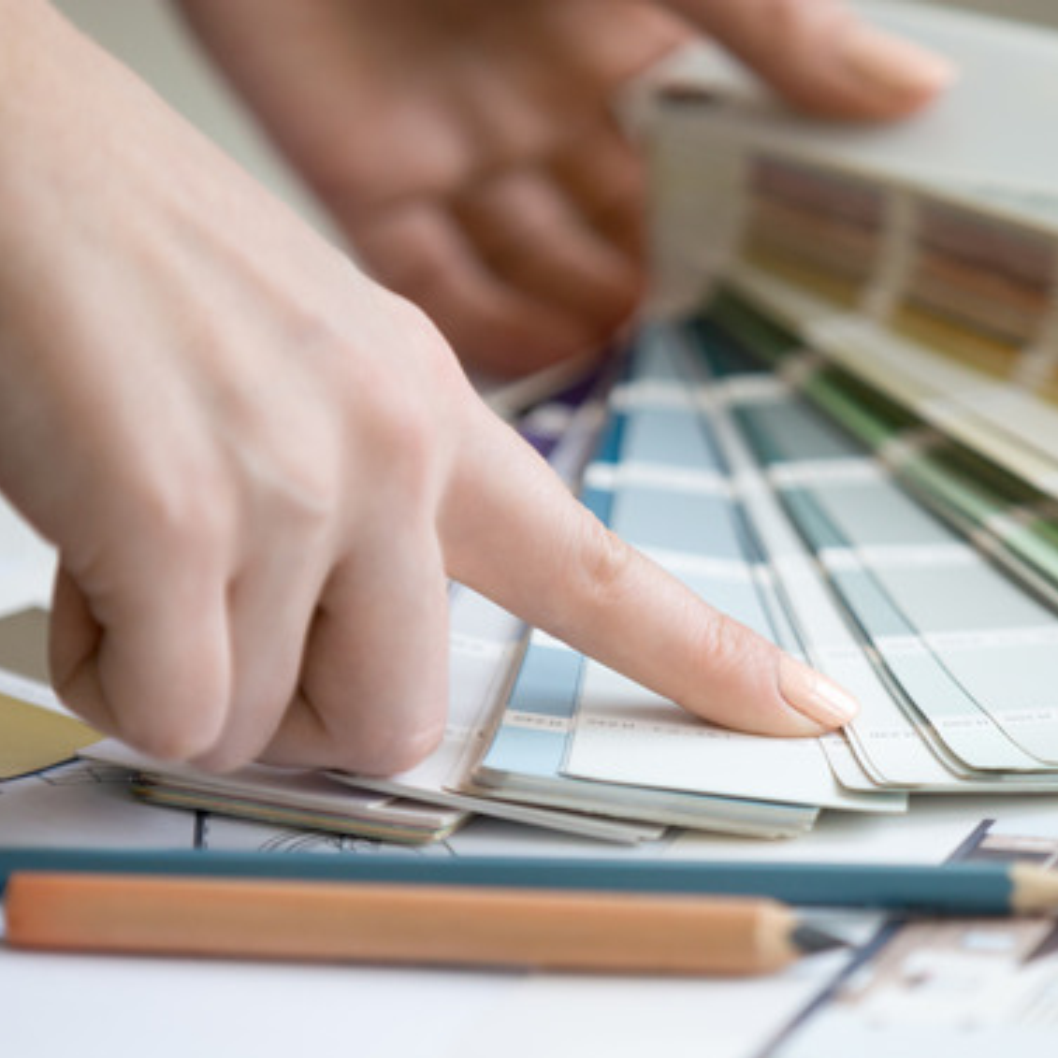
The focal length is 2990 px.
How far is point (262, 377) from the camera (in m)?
0.407
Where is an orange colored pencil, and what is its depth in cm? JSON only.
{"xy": [408, 924], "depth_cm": 40.0}
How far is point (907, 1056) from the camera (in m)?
0.378
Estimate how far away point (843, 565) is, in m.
0.511
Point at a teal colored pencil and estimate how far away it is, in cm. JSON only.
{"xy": [537, 871], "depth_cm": 40.6}
